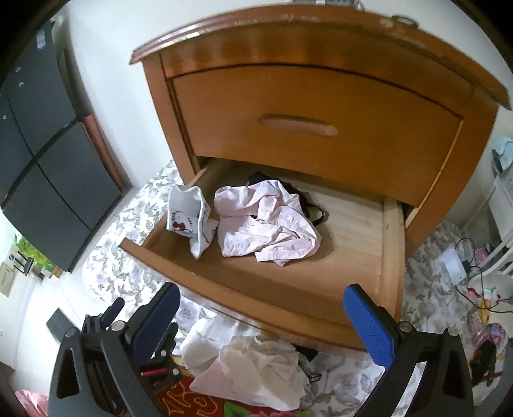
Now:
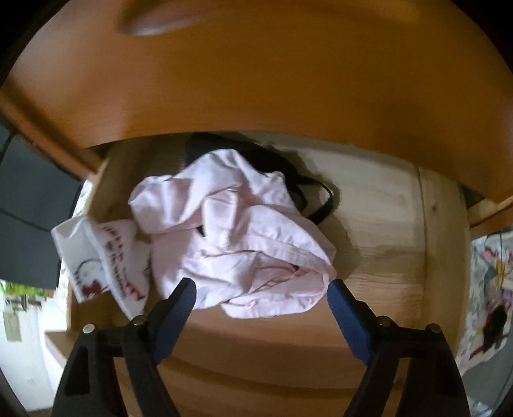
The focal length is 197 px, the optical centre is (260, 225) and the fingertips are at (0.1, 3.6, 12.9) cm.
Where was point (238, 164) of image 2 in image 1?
[279, 187]
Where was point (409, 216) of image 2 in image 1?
[372, 231]
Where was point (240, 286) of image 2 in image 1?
[270, 238]
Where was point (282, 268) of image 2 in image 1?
[292, 234]
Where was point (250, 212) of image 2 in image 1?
[281, 207]
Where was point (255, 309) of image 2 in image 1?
[275, 253]
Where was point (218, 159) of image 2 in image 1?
[270, 183]
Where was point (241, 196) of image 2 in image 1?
[278, 200]
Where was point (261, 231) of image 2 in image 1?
[284, 217]
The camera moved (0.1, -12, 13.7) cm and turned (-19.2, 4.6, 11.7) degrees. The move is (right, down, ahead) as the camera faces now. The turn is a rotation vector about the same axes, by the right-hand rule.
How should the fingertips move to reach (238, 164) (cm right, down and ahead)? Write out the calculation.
Same point in image 1: (279, 187)
Lens distortion: small
Without the rotation = (279, 187) rotated by (19.2, -4.6, -11.7) degrees = (248, 109)
Shift in y = 109 − 164 = -55 px
Pixels from centre = 109 − 225 = -116 px
Depth = (focal length × move down − pixels from centre × move ahead) ÷ shift = (197 × (-12) − (-116) × 13.7) ÷ (-55) = (-2364 − (-1589.2)) ÷ (-55) = -774.8 ÷ (-55) = 14.1 cm
Right of the camera ≈ -1.6 cm
Down from the camera ≈ -4.5 cm
Offset = (right, down, depth) − fingertips = (-1.6, -4.5, 14.1) − (0.1, 3.6, 12.9) = (-1.7, -8.1, 1.2) cm
If I closed now, would that point be between the fingertips? no
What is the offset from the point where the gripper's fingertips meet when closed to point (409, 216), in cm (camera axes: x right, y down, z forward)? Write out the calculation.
Same point in image 1: (372, 231)
Lens distortion: significant, but it mostly cancels in the depth
Without the rotation = (372, 231) rotated by (19.2, -4.6, -11.7) degrees = (351, 142)
Shift in y = 142 − 216 = -74 px
Pixels from centre = 142 − 225 = -83 px
Depth = (focal length × move down − pixels from centre × move ahead) ÷ shift = (197 × (-12) − (-83) × 13.7) ÷ (-74) = (-2364 − (-1137.1)) ÷ (-74) = -1226.9 ÷ (-74) = 16.6 cm
Right of the camera ≈ 16.0 cm
Down from the camera ≈ -1.0 cm
Offset = (right, down, depth) − fingertips = (16.0, -1.0, 16.6) − (0.1, 3.6, 12.9) = (15.9, -4.6, 3.7) cm
If I closed now, would that point be between the fingertips? no
